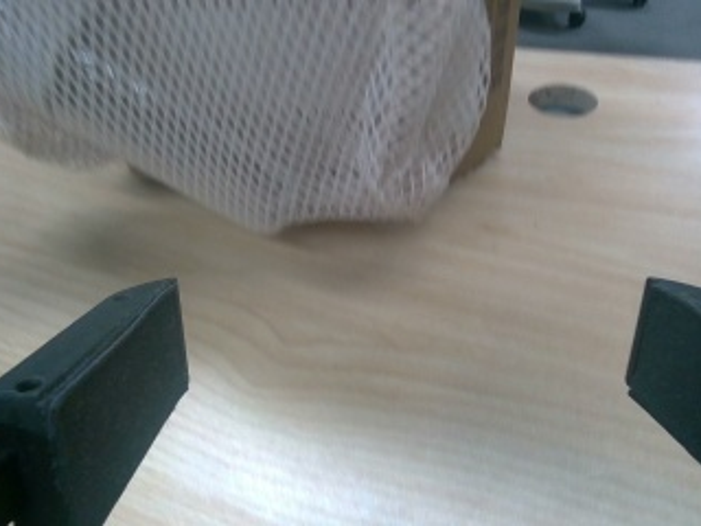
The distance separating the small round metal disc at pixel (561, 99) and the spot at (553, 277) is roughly 18.4 cm.
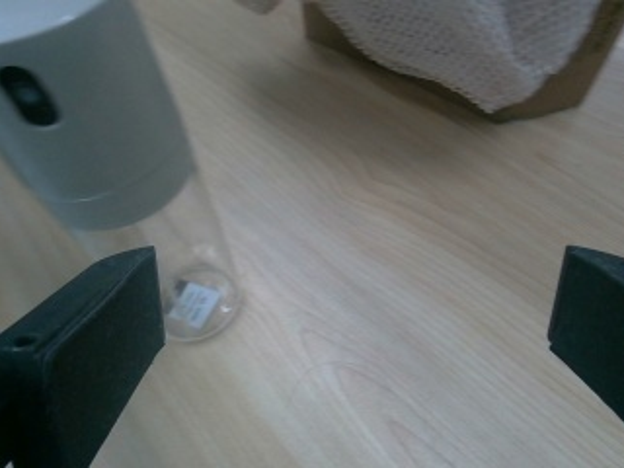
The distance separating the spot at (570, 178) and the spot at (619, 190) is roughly 3.2 cm.
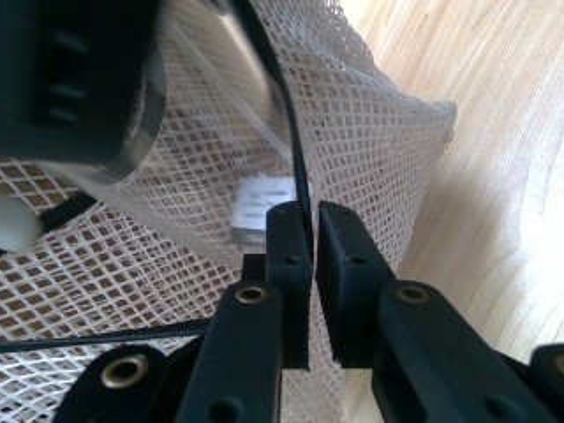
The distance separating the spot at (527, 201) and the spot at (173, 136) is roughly 25.2 cm.
